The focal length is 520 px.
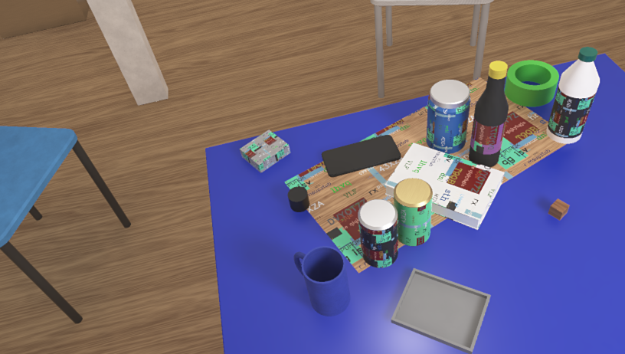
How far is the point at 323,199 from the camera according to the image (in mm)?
1058

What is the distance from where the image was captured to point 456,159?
3.424 feet

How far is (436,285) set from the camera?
2.931 ft

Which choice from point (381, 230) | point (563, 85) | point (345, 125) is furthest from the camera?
point (345, 125)

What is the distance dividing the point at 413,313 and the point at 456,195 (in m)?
0.248

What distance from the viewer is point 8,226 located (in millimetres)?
1353

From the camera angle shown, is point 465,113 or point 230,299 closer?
point 230,299

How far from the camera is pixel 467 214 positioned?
3.117ft

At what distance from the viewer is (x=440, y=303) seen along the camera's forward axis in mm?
870

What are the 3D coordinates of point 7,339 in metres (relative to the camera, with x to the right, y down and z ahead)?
(-0.972, 0.518, 1.655)

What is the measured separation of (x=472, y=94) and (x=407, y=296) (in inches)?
21.85

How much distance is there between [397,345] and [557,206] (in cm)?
39.4

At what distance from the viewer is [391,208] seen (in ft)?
2.845

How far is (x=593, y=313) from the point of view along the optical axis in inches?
32.62

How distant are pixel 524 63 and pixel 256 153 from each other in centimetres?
64.3

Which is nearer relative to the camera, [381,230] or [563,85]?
[381,230]

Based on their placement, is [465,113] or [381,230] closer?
[381,230]

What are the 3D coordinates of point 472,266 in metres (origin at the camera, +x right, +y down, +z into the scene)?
(0.281, 0.157, 0.912)

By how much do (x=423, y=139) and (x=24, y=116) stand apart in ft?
6.845

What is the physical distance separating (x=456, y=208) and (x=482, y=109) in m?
0.190

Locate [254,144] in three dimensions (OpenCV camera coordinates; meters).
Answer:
(-0.129, -0.072, 1.156)

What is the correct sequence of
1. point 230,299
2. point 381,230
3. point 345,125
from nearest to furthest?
point 381,230, point 230,299, point 345,125

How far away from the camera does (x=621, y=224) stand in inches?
36.59
